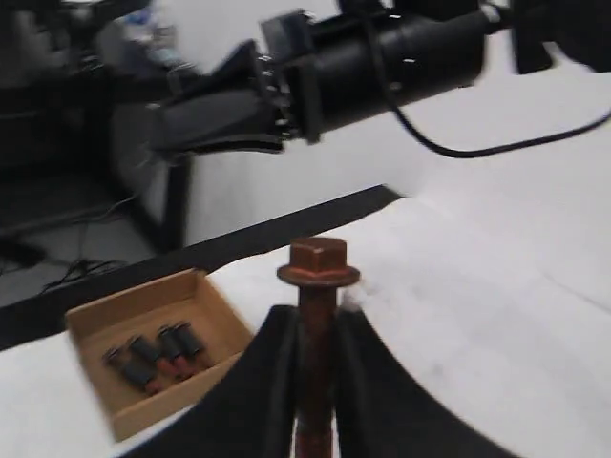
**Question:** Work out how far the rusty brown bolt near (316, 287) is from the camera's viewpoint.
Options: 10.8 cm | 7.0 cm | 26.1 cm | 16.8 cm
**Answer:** 10.8 cm

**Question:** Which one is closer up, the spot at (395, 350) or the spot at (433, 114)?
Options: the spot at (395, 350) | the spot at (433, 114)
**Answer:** the spot at (395, 350)

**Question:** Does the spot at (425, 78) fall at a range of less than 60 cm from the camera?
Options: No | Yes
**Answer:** Yes

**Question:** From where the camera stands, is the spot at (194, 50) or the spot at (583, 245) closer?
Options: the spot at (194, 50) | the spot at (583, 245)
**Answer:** the spot at (583, 245)

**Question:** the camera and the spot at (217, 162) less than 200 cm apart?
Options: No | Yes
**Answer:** Yes

